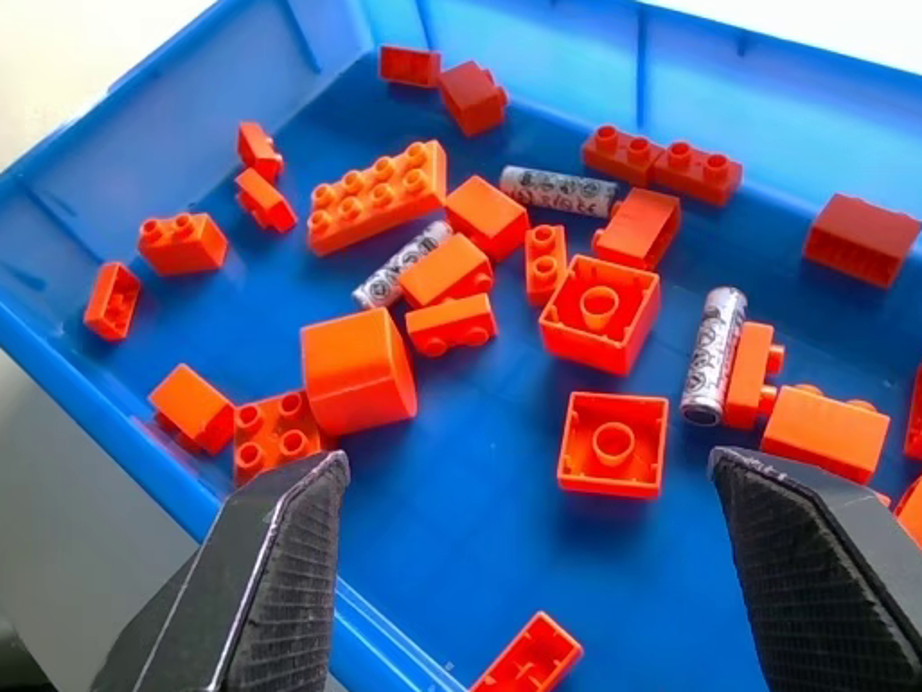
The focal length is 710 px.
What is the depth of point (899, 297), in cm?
22.1
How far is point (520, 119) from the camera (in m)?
0.298
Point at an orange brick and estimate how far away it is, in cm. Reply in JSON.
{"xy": [380, 196], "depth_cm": 28.3}
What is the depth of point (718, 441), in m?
0.210
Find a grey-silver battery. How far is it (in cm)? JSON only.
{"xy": [723, 317], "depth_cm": 21.5}
